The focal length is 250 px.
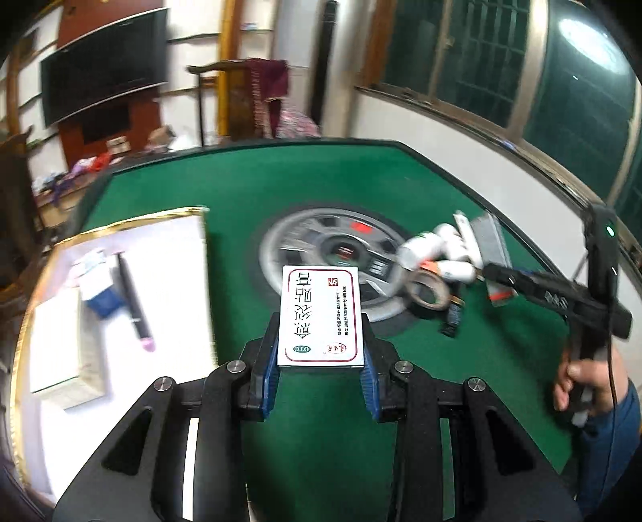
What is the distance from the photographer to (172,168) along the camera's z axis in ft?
1.434

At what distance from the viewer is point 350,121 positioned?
6.156 feet

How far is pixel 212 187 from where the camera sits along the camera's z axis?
38.1cm

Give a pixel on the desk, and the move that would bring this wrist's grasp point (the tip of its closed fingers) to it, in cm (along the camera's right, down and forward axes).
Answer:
[401, 188], offset (16.5, -18.3, 32.7)

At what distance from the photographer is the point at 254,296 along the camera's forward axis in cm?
23.7

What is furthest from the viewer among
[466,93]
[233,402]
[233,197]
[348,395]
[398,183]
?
[466,93]

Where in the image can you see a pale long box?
[72,349]

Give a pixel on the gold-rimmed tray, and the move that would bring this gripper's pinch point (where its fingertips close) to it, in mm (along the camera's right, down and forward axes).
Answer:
[133, 223], offset (-223, -83, 105)

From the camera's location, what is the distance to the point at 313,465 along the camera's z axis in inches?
5.26

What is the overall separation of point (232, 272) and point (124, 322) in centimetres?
13.0

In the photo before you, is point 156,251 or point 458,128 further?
point 458,128

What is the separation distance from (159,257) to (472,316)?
37.6 centimetres

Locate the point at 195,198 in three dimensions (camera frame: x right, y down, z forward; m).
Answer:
(-0.197, -0.103, 0.354)

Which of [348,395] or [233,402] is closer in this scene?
[233,402]

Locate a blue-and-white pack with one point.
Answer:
(98, 284)

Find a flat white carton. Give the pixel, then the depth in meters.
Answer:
(320, 315), 0.096 meters

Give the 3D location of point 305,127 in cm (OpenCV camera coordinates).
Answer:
(-8.0, -88.5, 145.4)

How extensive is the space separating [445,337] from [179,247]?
1.039 ft

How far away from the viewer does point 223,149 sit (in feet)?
1.666

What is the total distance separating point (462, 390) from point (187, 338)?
20.7cm

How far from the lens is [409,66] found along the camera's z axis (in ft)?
4.203

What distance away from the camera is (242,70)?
0.802 meters
